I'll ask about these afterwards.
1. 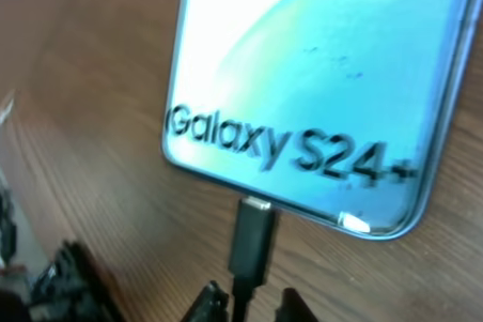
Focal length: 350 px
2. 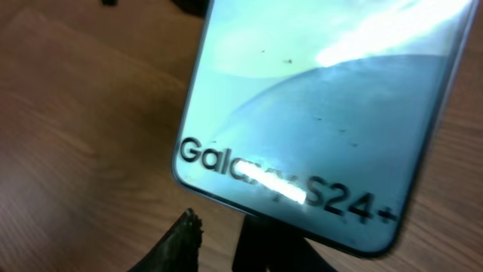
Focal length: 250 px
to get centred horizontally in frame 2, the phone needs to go left.
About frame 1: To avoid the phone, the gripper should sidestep left.
